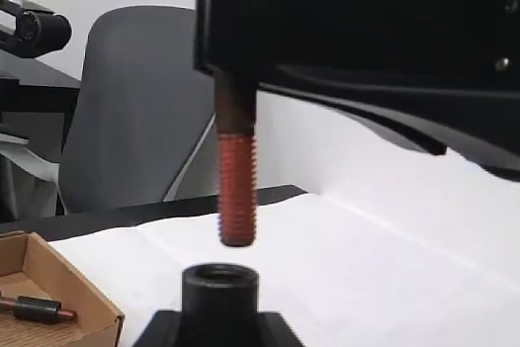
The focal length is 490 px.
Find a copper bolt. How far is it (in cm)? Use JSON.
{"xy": [234, 96], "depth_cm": 10.3}
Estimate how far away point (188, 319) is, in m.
0.105
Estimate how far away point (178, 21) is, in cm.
100.4
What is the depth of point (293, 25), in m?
0.095
